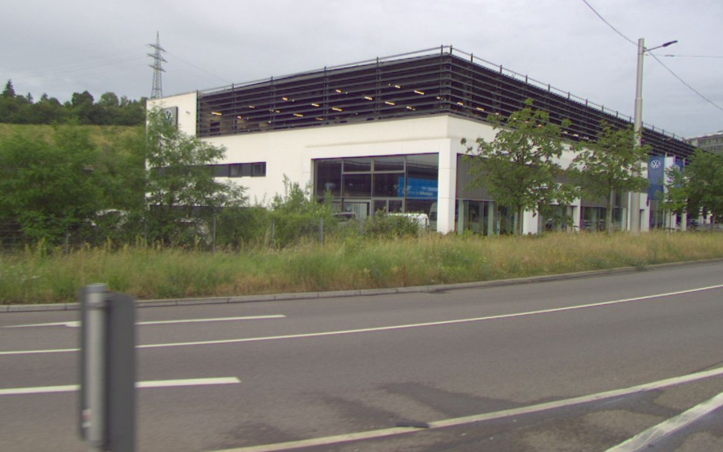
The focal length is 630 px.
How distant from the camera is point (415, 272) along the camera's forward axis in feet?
53.5

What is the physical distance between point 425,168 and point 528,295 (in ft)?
186

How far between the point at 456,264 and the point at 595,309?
5.50m

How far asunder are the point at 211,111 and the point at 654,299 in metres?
52.9

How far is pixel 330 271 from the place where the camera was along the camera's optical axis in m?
14.9

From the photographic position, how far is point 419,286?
1599cm

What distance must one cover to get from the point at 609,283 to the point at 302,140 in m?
36.6

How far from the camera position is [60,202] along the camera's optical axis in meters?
18.5

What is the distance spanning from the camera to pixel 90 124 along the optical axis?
1880 centimetres

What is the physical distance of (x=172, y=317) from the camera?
10473 millimetres

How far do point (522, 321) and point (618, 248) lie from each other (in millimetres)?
15683

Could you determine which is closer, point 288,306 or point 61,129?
point 288,306

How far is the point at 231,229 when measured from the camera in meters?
22.3

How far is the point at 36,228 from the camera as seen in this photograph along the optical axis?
17403 millimetres

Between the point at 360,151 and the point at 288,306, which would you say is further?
the point at 360,151

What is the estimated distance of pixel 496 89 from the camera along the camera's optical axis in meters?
50.0

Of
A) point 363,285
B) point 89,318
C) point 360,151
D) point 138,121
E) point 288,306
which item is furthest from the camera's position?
point 360,151

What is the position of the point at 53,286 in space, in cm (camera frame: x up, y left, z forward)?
(-120, 623, 1210)

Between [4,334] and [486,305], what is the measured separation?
28.6 feet

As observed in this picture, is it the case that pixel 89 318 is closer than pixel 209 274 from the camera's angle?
Yes

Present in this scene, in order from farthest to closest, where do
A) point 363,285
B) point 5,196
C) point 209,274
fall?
1. point 5,196
2. point 363,285
3. point 209,274

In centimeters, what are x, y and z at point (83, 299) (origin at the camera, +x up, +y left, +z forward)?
(-144, 557, 1209)

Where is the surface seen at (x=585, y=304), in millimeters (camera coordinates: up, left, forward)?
(-1472, -4299, 13297)
